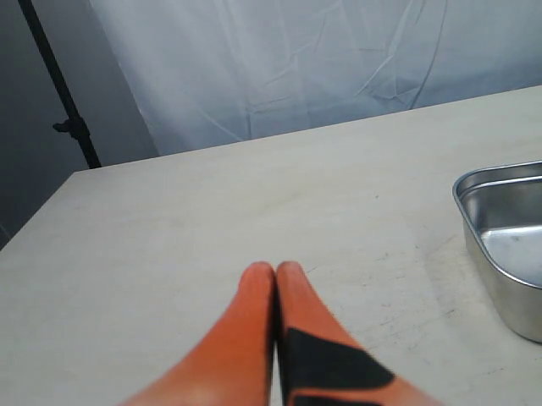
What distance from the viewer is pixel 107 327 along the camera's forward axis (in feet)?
1.31

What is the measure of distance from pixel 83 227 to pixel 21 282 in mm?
105

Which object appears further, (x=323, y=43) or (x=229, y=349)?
(x=323, y=43)

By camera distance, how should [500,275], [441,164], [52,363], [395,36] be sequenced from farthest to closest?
[395,36] > [441,164] > [52,363] > [500,275]

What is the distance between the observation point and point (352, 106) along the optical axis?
0.75m

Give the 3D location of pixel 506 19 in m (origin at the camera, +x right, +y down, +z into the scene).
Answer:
(0.371, -0.259, 0.662)

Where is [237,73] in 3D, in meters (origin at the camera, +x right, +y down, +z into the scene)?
(-0.057, -0.194, 0.731)

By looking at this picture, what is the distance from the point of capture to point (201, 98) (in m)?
0.76

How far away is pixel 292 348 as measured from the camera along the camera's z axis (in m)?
0.07

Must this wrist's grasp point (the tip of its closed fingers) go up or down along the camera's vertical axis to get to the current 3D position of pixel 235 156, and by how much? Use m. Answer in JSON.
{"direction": "up", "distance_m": 0.076}

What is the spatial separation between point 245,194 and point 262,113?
25.3 cm

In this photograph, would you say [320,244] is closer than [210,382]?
No

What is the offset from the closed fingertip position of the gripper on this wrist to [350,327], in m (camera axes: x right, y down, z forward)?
(0.064, 0.086, 0.222)

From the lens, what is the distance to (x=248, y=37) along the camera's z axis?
0.70m

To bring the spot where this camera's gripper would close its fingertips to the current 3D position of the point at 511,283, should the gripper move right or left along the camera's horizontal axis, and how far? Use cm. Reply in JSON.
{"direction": "right", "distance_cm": 15.6}

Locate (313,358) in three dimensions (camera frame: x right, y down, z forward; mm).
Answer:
(7, 30, 71)

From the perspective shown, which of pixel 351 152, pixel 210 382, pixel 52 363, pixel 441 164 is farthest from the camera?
pixel 351 152

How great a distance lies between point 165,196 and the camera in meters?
0.60

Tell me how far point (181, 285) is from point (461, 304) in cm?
26.1

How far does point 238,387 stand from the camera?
0.06m

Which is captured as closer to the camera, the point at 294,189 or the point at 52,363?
the point at 52,363

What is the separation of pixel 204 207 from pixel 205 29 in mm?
320

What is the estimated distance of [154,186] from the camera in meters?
0.64

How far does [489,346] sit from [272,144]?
0.45 metres

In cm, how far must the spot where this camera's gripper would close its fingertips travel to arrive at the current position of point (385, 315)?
25.7

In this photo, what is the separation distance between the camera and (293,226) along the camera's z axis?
0.48 metres
